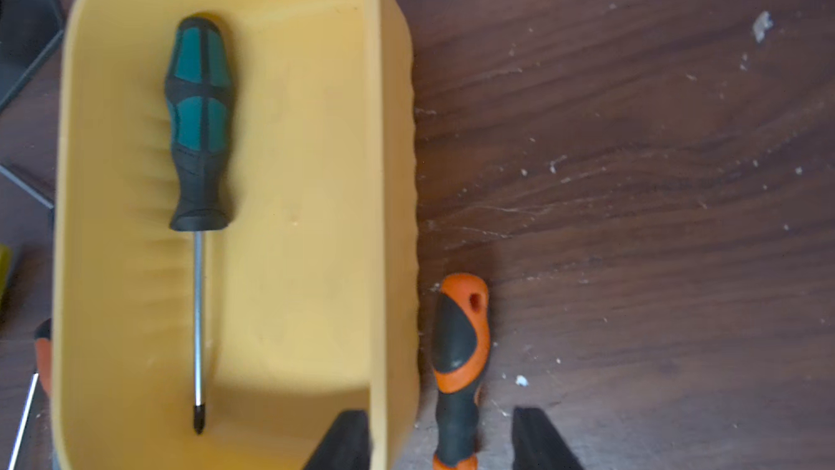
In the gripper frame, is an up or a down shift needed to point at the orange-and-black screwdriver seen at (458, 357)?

down

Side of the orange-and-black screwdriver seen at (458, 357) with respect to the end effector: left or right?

right

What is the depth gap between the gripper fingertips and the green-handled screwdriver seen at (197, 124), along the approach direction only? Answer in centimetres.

about 14.9 cm

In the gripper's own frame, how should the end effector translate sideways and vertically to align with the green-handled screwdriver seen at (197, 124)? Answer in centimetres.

left: 12.0 cm / up: 2.1 cm

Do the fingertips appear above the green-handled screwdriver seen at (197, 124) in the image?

no

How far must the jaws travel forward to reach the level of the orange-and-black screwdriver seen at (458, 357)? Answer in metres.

about 0.061 m

